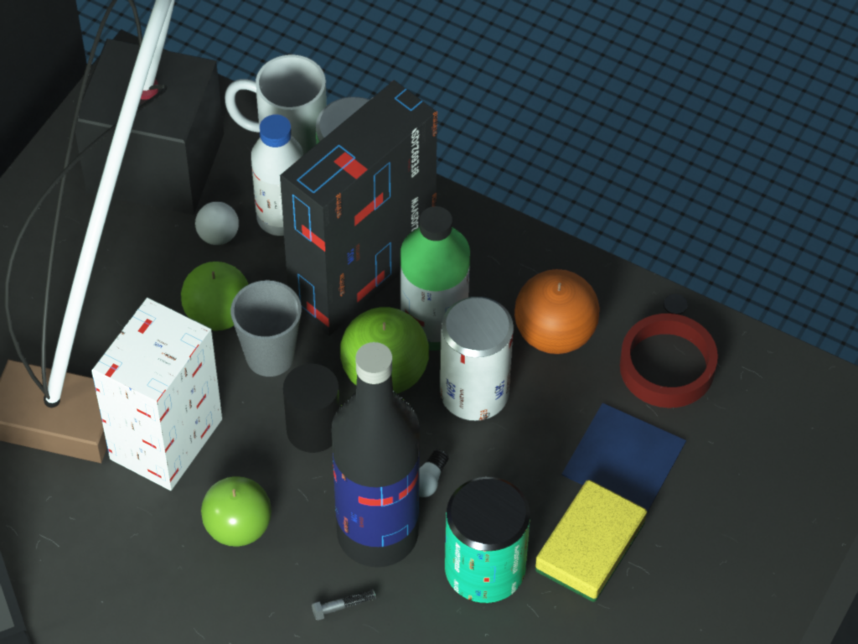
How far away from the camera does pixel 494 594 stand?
222.0cm

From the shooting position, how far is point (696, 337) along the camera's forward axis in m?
2.380

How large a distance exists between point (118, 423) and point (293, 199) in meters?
0.259

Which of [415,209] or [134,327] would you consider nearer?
[134,327]

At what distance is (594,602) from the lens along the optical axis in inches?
88.18

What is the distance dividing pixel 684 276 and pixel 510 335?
129.9 centimetres

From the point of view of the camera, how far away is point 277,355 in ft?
7.644

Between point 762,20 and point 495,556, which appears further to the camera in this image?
point 762,20

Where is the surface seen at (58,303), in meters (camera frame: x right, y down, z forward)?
(-0.364, -0.018, 2.413)

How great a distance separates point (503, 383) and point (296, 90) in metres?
0.397

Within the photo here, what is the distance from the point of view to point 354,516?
218.8 cm

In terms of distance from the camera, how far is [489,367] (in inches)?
89.07

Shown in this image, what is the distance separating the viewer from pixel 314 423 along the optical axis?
2.278m

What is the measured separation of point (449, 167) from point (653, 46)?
387 mm

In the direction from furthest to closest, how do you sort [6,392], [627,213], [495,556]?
[627,213]
[6,392]
[495,556]

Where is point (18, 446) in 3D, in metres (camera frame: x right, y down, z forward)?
(-0.388, 0.118, 2.325)

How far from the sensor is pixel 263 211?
2434mm
